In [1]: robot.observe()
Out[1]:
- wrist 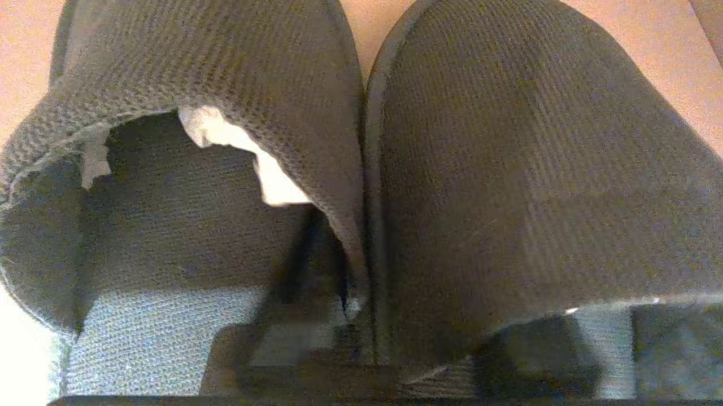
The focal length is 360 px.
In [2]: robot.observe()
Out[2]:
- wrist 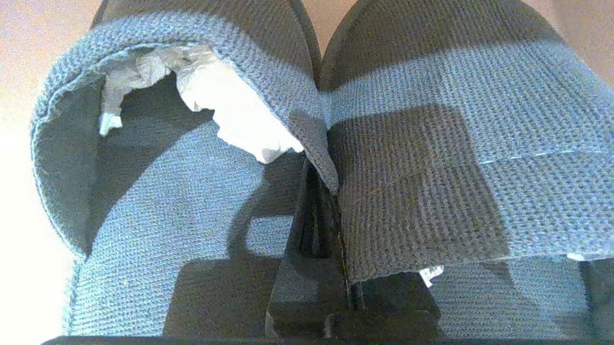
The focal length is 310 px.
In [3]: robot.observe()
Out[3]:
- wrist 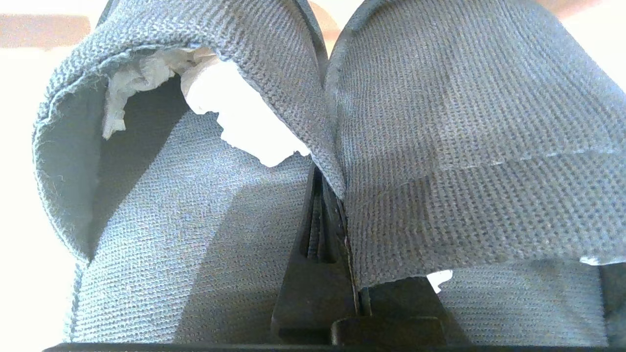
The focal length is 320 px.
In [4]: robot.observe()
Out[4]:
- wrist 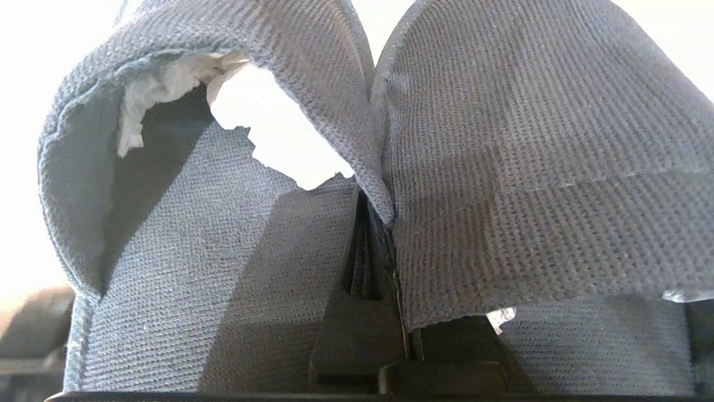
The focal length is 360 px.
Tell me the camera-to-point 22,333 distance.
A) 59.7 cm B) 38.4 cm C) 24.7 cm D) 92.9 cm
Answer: B
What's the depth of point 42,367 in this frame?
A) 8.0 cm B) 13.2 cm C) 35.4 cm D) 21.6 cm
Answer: C
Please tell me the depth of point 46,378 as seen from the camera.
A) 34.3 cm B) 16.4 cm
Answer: A
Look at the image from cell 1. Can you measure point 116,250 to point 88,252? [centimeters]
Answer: 0.9 cm
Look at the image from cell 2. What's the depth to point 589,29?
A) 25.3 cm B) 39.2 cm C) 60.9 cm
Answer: A
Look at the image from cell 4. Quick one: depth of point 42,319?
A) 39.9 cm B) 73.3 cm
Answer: A
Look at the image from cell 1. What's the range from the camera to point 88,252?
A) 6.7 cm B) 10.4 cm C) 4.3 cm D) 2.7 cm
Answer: B
